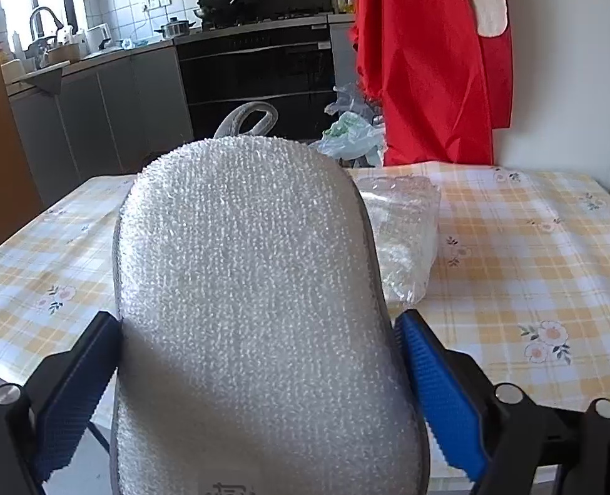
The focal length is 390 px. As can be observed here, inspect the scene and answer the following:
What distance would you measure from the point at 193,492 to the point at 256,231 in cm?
7.9

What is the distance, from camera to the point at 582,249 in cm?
45.7

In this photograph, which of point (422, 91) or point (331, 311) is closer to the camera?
point (331, 311)

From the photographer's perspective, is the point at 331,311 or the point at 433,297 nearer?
the point at 331,311

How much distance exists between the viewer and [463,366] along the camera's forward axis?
0.089 metres

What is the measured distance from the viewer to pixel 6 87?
1029 mm

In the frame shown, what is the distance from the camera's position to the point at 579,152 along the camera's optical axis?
0.639 meters

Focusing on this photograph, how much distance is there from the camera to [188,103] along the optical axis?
6.997 ft

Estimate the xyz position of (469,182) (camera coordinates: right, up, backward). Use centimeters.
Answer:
(30.3, 11.1, -65.3)

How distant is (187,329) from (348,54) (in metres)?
2.036

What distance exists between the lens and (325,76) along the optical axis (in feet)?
6.392

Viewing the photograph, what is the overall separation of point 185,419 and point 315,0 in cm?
255.0

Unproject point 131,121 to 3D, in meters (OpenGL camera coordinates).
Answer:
(-1.037, 0.752, -2.060)

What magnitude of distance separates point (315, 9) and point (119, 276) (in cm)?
250.6

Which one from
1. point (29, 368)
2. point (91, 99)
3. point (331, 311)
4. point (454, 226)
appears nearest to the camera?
point (331, 311)

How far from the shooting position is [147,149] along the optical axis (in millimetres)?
2270

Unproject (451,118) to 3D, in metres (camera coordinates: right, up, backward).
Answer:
(0.277, 0.231, -0.650)

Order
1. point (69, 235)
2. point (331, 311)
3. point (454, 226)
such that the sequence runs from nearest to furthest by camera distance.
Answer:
point (331, 311) < point (454, 226) < point (69, 235)

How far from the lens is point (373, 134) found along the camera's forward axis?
1305mm

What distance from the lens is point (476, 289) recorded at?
42.9 cm

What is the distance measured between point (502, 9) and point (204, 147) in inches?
24.12

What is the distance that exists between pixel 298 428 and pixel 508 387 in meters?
0.053

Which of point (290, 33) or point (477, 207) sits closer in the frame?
point (477, 207)
